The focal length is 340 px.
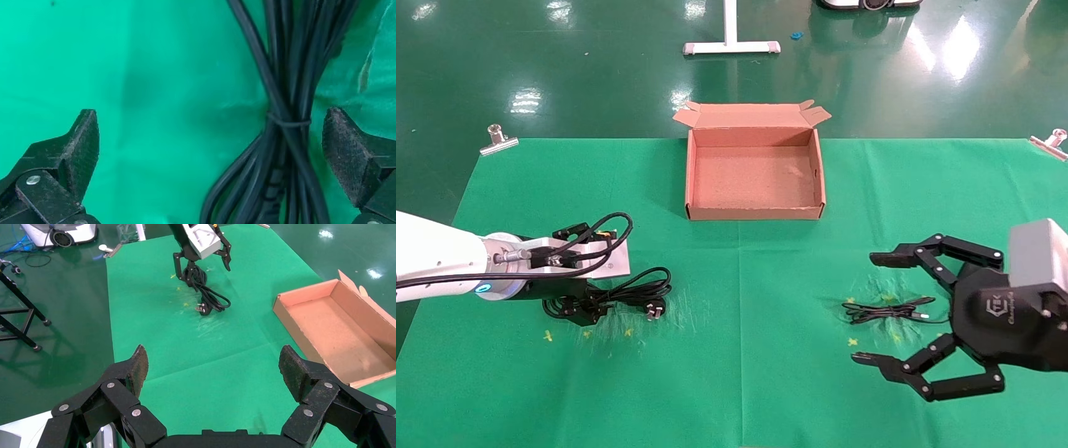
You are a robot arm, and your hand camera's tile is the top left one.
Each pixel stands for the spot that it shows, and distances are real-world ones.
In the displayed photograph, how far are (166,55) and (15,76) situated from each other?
0.097 meters

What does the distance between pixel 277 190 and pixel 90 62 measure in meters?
0.118

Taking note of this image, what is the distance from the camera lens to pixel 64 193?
97 millimetres

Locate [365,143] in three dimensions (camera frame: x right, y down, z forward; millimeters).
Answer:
(59, 11, 127)

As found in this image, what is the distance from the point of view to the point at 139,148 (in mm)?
193

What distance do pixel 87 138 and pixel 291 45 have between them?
0.304 ft

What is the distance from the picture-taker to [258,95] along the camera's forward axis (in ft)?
0.560

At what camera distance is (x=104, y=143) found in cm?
19.8

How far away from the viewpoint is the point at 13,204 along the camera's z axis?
102mm

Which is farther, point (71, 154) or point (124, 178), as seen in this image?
point (124, 178)

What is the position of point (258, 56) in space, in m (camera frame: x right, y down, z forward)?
(0.026, -0.024, 0.147)

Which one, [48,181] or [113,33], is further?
[113,33]

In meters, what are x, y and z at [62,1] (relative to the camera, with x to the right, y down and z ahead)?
(-0.074, -0.060, 0.181)

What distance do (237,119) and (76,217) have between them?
104 millimetres

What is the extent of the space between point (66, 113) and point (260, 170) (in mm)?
115

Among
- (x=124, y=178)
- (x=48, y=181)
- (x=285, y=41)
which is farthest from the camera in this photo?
(x=124, y=178)

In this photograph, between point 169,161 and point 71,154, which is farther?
point 169,161

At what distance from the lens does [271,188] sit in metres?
0.166

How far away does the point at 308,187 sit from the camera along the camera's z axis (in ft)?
0.522

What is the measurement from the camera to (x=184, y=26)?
0.553 feet

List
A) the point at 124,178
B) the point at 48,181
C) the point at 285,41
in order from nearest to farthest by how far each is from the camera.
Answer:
the point at 48,181 < the point at 285,41 < the point at 124,178

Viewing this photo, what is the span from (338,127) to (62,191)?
0.352ft

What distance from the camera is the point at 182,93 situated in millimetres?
178
